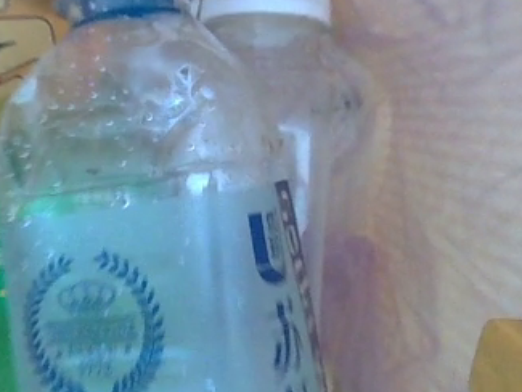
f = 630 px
How far is the blue-capped bottle at pixel column 143, row 269 from my fingertips? [cm] Tell me briefly.
Answer: 2.1 cm from the fingertips.
